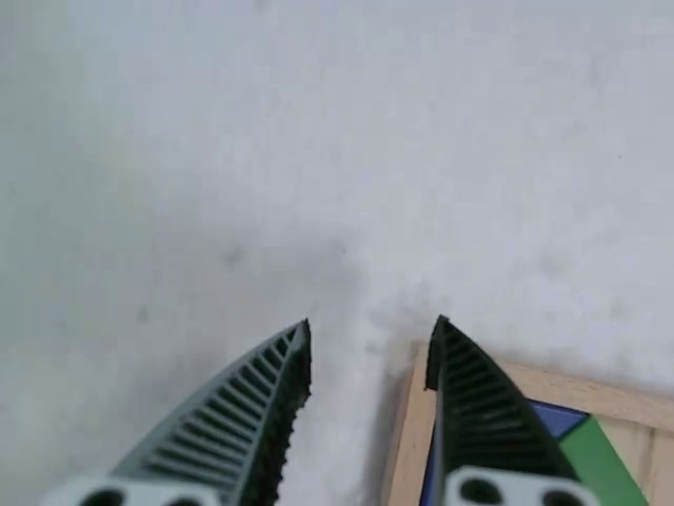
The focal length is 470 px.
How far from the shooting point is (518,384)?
15.1 centimetres

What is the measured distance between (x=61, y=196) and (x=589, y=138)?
17.3 cm

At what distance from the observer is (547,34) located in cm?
16.8

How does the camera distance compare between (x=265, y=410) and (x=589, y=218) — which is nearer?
(x=265, y=410)

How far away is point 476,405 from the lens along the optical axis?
93 millimetres

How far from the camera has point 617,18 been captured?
0.565 ft

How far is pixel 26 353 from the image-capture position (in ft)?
0.453

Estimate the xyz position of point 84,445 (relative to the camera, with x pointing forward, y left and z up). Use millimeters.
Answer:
(137, 73, -55)

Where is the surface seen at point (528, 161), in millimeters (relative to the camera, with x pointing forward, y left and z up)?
(162, -65, 32)

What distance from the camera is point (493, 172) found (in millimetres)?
161

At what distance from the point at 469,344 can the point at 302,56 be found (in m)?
0.106

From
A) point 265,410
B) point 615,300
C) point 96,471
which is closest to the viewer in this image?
point 265,410

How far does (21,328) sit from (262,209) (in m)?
0.078

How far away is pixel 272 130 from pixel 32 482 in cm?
12.5

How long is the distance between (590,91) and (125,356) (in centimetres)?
17.7

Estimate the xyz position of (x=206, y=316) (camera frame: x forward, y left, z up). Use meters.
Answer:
(0.145, 0.040, -0.019)

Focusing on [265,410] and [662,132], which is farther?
[662,132]

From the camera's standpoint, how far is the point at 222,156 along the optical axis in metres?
0.150

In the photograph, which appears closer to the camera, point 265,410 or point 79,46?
point 265,410

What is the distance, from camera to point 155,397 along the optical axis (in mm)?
141

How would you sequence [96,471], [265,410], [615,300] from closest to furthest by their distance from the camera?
[265,410]
[96,471]
[615,300]

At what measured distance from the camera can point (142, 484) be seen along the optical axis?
0.074 m

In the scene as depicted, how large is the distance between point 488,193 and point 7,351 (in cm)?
15.5
